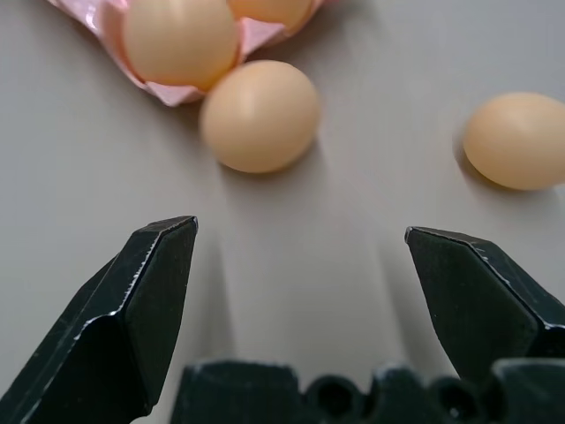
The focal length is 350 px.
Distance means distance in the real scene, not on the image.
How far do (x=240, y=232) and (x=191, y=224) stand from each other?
3.5cm

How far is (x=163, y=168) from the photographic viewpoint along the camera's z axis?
0.138m

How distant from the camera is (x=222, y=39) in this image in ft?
0.400

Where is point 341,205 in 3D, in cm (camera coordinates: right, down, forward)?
(2.6, -0.2, 14.1)

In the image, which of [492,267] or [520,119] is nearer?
[492,267]

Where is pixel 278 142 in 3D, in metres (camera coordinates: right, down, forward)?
(0.000, -0.024, 0.122)

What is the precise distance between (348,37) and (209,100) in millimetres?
92

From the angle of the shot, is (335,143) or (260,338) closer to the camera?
(260,338)

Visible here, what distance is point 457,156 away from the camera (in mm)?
158

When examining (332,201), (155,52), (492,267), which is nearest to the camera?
(492,267)

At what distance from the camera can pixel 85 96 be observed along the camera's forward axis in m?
0.146

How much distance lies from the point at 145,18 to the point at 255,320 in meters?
0.109

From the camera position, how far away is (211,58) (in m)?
0.122

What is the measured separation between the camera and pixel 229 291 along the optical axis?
12.3cm

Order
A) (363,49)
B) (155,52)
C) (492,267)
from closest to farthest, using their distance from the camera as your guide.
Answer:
(492,267) → (155,52) → (363,49)

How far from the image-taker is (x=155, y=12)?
11.5 centimetres

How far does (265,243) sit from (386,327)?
53mm

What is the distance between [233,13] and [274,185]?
69mm

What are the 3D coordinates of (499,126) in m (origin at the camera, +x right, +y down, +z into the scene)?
(0.086, -0.033, 0.135)

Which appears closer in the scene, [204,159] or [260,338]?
[260,338]

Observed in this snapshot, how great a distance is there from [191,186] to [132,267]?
0.075 m

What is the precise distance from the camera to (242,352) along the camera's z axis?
117 millimetres

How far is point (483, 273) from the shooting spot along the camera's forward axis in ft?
0.224
